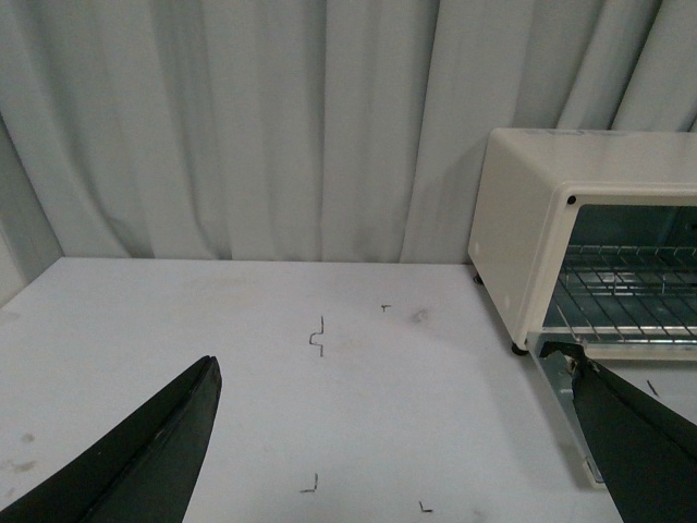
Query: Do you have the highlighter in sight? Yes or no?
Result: no
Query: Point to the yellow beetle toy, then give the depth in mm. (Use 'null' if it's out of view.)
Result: null
Query: Give the pixel coordinates of the oven. (Use 'null' if it's out of view.)
Result: (523, 218)
